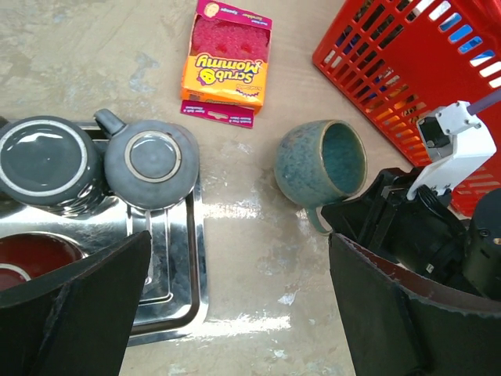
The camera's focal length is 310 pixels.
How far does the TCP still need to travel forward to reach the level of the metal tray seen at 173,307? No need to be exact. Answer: About 6 centimeters.
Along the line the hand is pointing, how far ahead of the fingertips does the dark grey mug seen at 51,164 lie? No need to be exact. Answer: Approx. 12 centimeters.
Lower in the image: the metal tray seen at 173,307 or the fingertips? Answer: In the image, the metal tray seen at 173,307 appears lower than the fingertips.
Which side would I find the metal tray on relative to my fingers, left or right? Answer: My answer: left.
